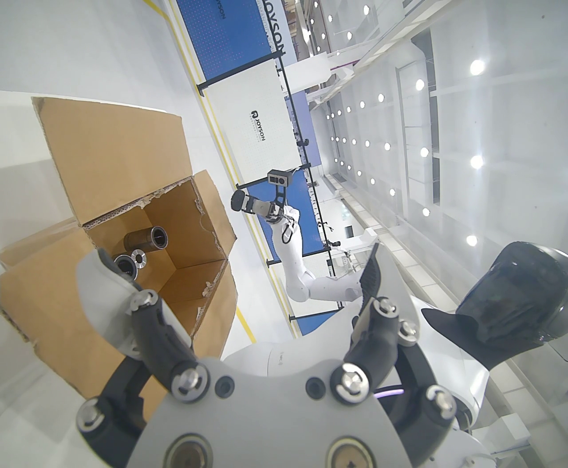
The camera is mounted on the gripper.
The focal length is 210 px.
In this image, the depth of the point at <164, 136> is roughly 13.8 in.
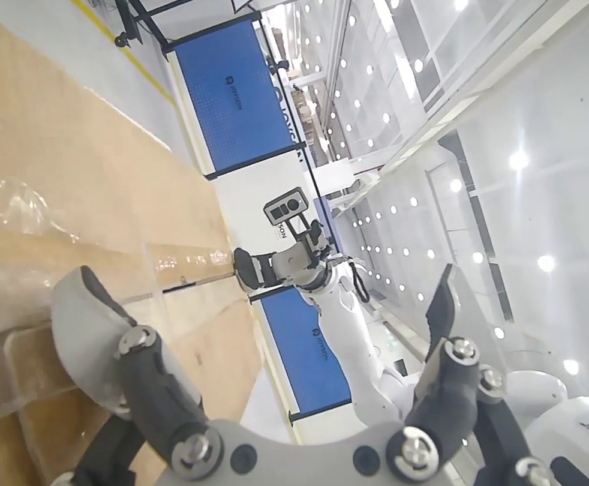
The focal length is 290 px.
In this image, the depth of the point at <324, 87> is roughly 241.1 in.
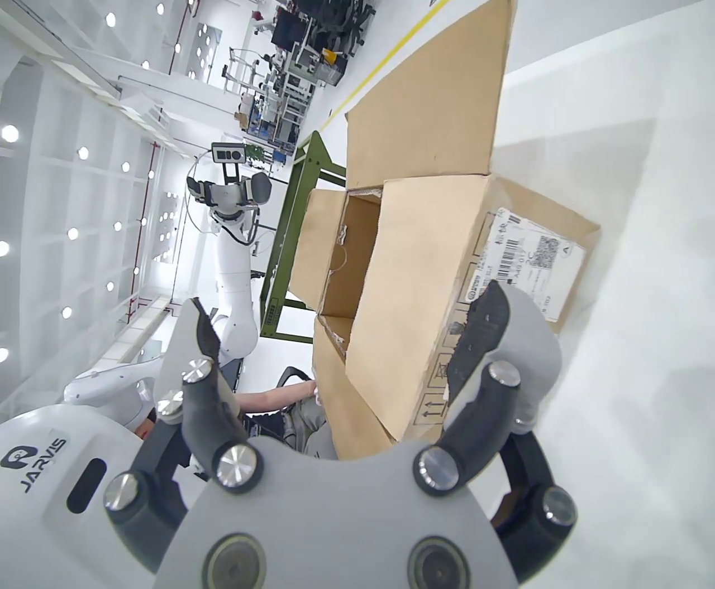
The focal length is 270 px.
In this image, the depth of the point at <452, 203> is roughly 8.2 in.
